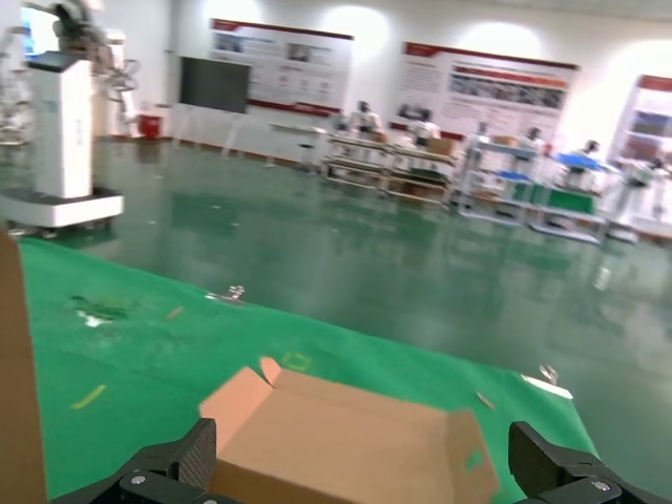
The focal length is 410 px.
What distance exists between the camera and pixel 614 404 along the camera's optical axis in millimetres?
1987

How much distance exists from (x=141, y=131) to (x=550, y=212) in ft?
21.06

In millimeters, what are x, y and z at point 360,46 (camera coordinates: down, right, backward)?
(-3131, 338, -6159)

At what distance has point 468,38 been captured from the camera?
5715 mm

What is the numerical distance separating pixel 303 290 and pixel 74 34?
2.21m

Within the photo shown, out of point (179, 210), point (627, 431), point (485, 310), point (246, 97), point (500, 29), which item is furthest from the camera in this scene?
point (246, 97)

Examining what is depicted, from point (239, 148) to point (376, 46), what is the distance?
2.73 m

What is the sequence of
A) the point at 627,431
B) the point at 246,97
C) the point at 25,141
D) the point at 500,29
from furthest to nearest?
the point at 246,97 → the point at 500,29 → the point at 25,141 → the point at 627,431

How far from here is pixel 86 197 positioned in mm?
2770

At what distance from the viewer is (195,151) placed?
6.85 m

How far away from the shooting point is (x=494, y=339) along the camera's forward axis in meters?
2.52

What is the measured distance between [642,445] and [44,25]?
6778mm

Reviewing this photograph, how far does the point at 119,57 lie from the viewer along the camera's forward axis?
268.4cm

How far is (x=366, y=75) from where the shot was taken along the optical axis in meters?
6.21

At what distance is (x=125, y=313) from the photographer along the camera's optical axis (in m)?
0.69

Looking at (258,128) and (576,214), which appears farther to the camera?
(258,128)

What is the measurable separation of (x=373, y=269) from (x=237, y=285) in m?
1.14

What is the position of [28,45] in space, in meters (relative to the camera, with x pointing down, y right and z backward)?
(-2.488, -3.680, -4.841)

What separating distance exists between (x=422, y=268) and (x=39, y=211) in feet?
9.09

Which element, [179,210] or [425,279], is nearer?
[425,279]

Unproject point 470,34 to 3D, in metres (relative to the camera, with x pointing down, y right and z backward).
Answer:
(-3.082, 1.853, -5.695)

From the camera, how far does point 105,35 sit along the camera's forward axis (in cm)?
259.6

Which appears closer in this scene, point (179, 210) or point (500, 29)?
point (179, 210)
